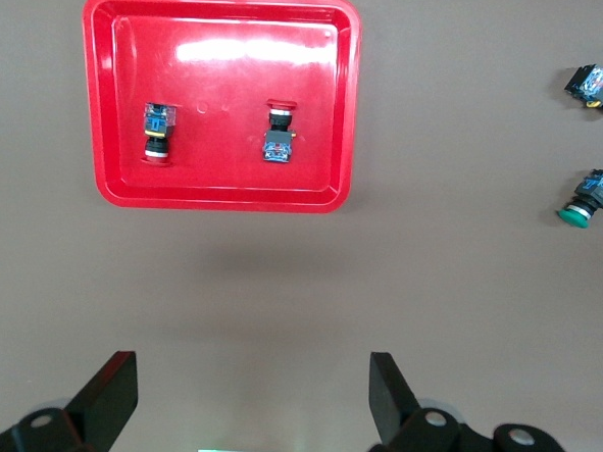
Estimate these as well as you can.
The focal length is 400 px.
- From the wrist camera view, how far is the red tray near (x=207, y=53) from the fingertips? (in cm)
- 43.4 cm.
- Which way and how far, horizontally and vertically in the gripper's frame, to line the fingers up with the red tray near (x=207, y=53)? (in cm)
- Left by 8.2 cm / up by 23.2 cm.
